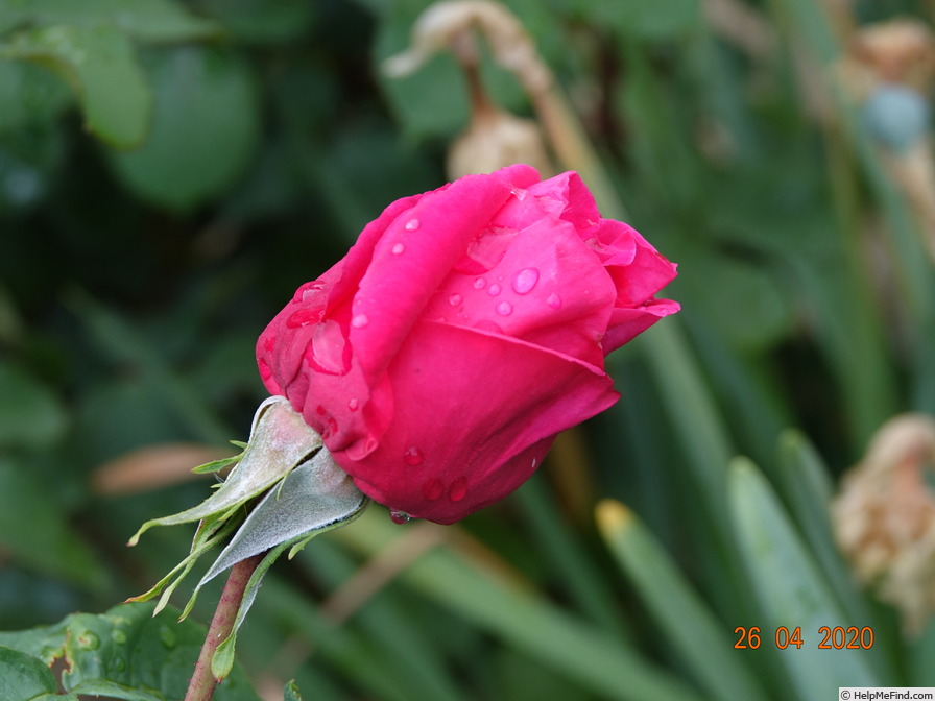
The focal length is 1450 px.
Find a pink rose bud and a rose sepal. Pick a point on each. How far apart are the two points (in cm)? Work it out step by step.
Pink rose bud: at (463, 337), depth ~ 18.5 cm
Rose sepal: at (271, 520), depth ~ 18.9 cm
Offset across the image ~ 3.4 cm
Depth offset = 18.9 - 18.5 = 0.4 cm
Distance = sqrt(offset across the image**2 + depth offset**2) = sqrt(3.4**2 + 0.4**2) = 3.4 cm
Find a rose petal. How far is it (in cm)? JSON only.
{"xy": [472, 421], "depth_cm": 18.7}
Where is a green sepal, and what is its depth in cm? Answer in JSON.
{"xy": [254, 463], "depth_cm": 18.9}
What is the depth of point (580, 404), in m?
0.19
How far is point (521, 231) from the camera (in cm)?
19.0
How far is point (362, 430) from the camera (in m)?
0.18
